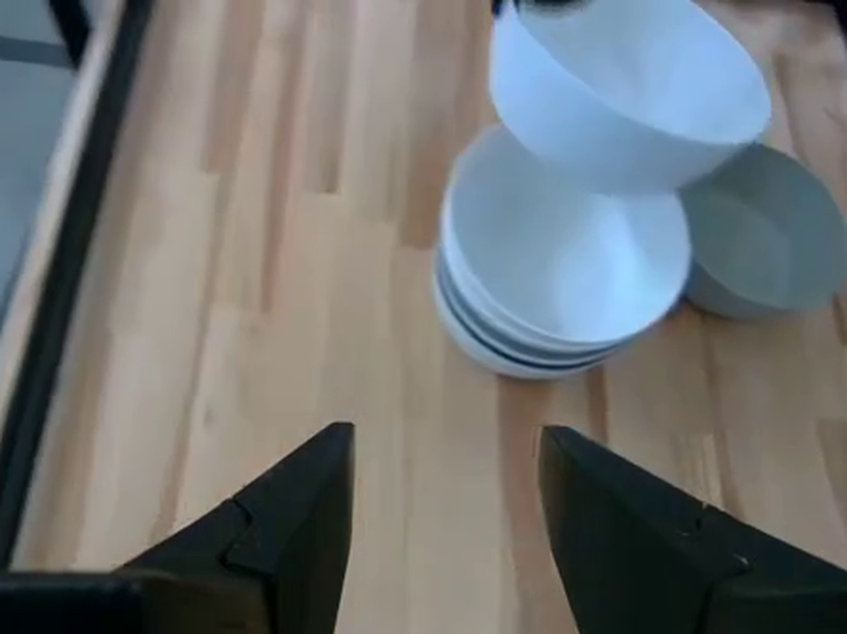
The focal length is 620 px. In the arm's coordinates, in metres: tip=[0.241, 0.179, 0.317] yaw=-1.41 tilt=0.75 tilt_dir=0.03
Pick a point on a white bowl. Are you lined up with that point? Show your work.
White bowl: pixel (564, 256)
Going straight down, the gripper lands at: (360, 562)
Error right in the image: about 0.120 m
Error up in the image: about 0.179 m
Image right, in the arm's axes = (cos(yaw), sin(yaw)) = (cos(-1.41), sin(-1.41)) = (0.160, -0.987)
Image up, in the arm's axes = (-sin(yaw), cos(yaw)) = (0.987, 0.160)
Move = error right * image right + error up * image up = 0.120 * (0.160, -0.987) + 0.179 * (0.987, 0.160) = (0.196, -0.090) m
Target = tip + move = (0.241, 0.179) + (0.196, -0.090) = (0.437, 0.089) m
Length of the move = sqrt(0.196^2 + (-0.090)^2) = 0.216 m
Lined up (within 0.02 m)? 0.216 >= 0.02, so no
